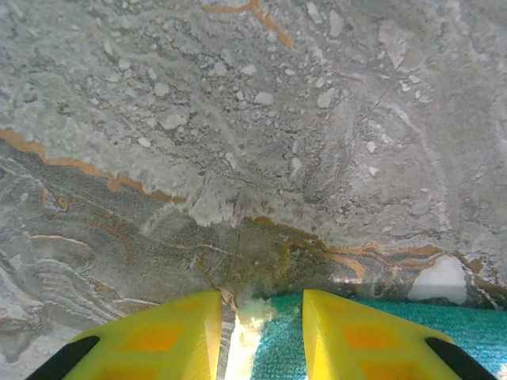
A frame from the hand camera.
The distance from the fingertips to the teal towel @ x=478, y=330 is 3 inches.
